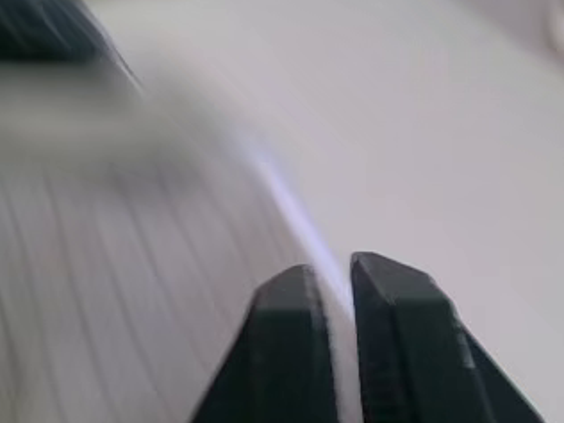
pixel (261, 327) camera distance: 74 mm
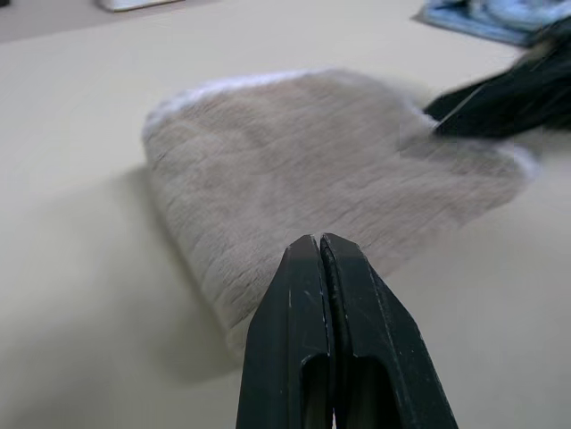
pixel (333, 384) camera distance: 62 mm
